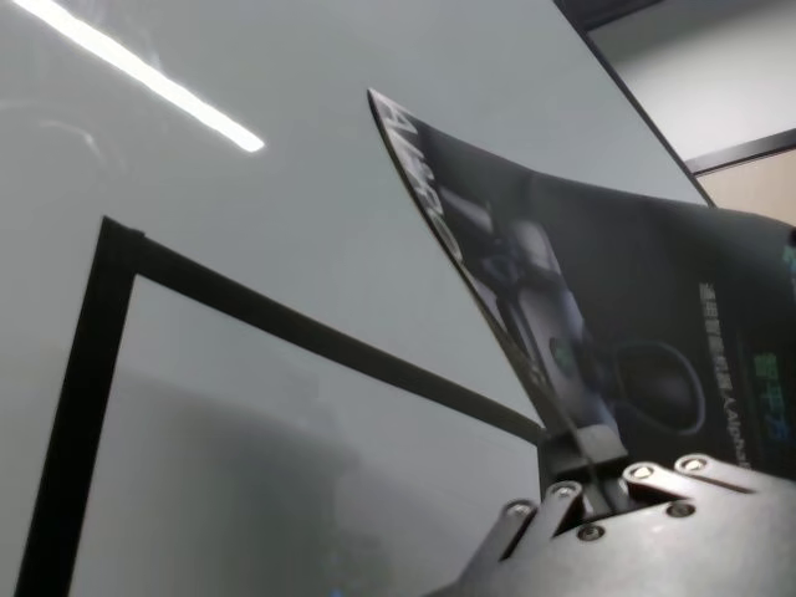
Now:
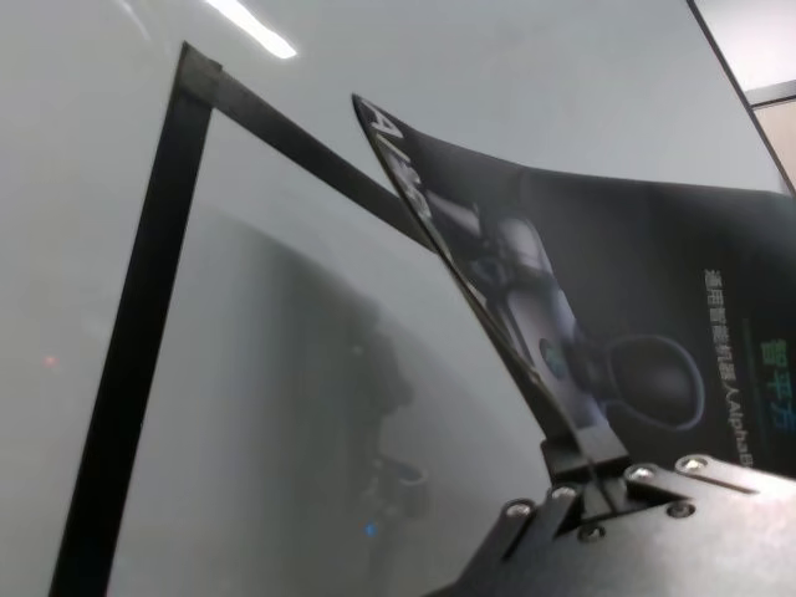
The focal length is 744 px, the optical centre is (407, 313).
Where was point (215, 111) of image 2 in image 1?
[138, 276]
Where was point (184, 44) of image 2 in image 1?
[105, 218]
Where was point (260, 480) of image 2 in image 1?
out of view
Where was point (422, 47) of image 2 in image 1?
[349, 183]
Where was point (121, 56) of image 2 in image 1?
[38, 241]
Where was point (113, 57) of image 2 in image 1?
[30, 244]
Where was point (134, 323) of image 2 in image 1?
[56, 509]
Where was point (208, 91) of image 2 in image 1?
[130, 259]
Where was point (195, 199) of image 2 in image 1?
[119, 369]
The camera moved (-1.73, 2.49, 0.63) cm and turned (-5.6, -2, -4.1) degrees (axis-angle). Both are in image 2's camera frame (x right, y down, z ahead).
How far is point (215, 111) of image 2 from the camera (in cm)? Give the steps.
Same point in image 1: (138, 276)
Lens distortion: small
Corrected for the turn = (138, 276) rotated by (5.6, 2, 4.1) degrees = (170, 185)
Parallax in y = 185 - 111 = 74 px
Pixels from centre = 185 - 313 = -128 px
Depth = (focal length * move down - pixels from centre * move ahead) / parallax = (744 * 2.49 - (-128) * 0.63) / 74 = (1852.56 - (-80.64)) / 74 = 1933.2 / 74 = 26.1 cm
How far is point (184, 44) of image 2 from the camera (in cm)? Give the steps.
Same point in image 1: (105, 218)
Lens distortion: small
Corrected for the turn = (105, 218) rotated by (5.6, 2, 4.1) degrees = (140, 124)
Parallax in y = 124 - 44 = 80 px
Pixels from centre = 124 - 313 = -189 px
Depth = (focal length * move down - pixels from centre * move ahead) / parallax = (744 * 2.49 - (-189) * 0.63) / 80 = (1852.56 - (-119.07)) / 80 = 1971.63 / 80 = 24.6 cm
